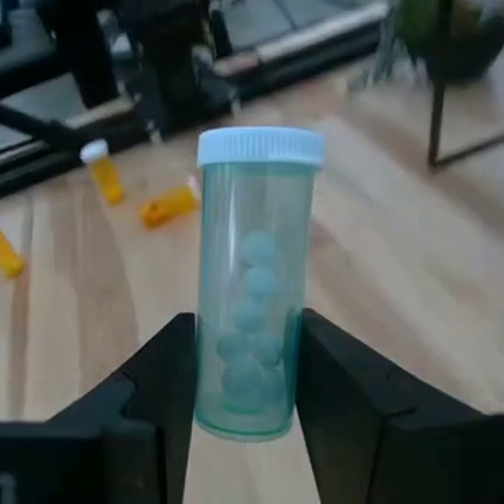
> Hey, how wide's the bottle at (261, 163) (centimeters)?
2.2
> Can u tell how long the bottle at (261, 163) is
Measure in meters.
0.063
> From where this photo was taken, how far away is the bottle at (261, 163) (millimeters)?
90
